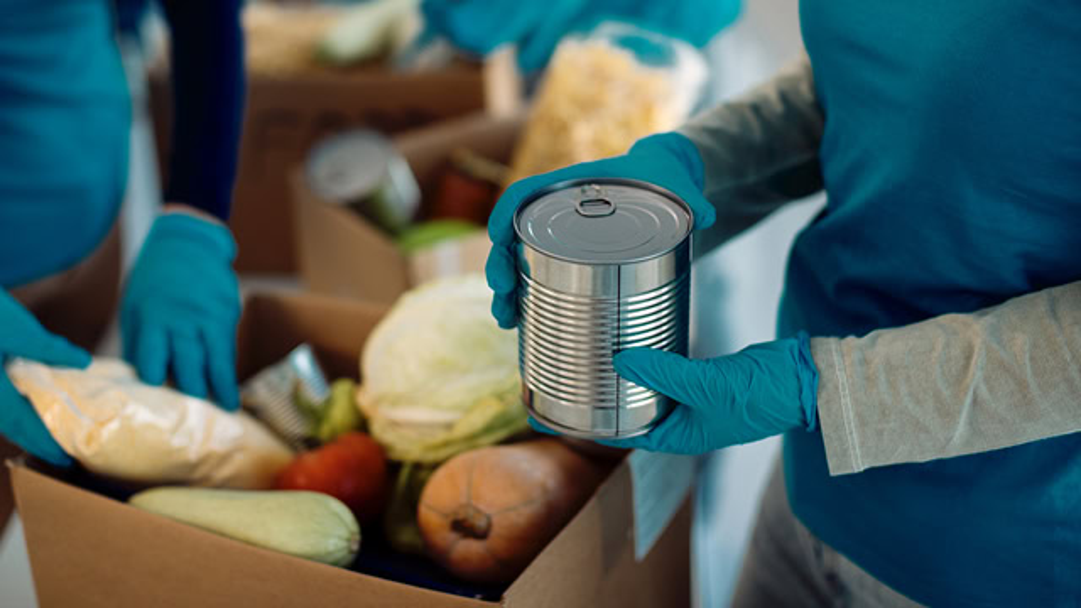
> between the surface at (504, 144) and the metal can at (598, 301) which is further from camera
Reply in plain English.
Of the surface at (504, 144) and the metal can at (598, 301), the more remote from the camera is the surface at (504, 144).
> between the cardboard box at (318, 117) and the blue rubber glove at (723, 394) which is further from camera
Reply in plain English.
Of the cardboard box at (318, 117) and the blue rubber glove at (723, 394), the more remote from the camera is the cardboard box.
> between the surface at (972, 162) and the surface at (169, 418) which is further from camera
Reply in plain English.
Of the surface at (972, 162) and the surface at (169, 418), the more remote from the camera is the surface at (169, 418).
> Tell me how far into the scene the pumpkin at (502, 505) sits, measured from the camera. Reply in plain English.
The estimated depth of the pumpkin at (502, 505) from the camera is 89.7 cm.
